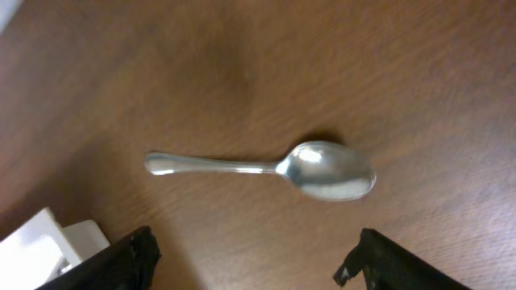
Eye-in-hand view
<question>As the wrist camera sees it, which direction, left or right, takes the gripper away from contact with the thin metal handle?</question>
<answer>Right</answer>
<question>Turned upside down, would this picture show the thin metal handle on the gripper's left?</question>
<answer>No</answer>
